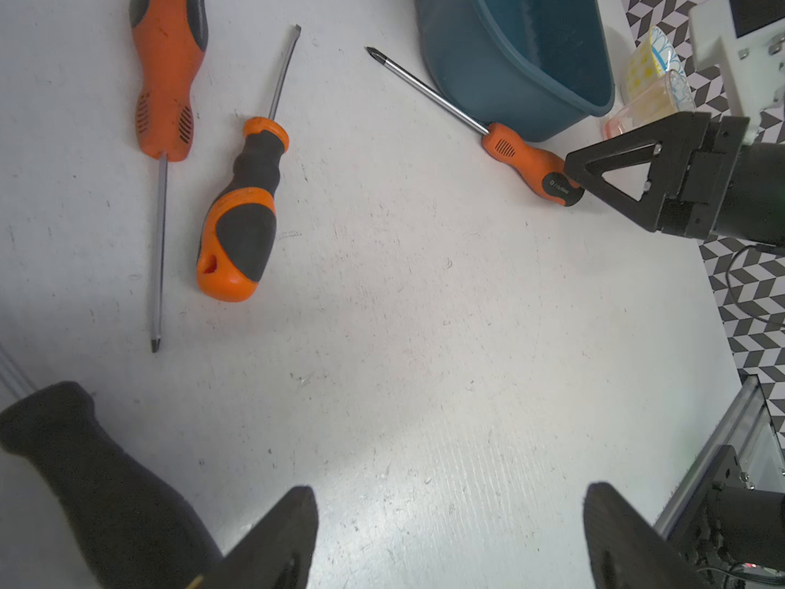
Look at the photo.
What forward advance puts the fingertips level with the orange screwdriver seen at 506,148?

around 0.233 m

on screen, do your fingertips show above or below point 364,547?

above

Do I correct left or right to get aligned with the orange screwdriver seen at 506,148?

right

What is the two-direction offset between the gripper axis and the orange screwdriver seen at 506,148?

right 0.064 m, up 0.044 m

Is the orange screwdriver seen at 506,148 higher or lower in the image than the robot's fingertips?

higher

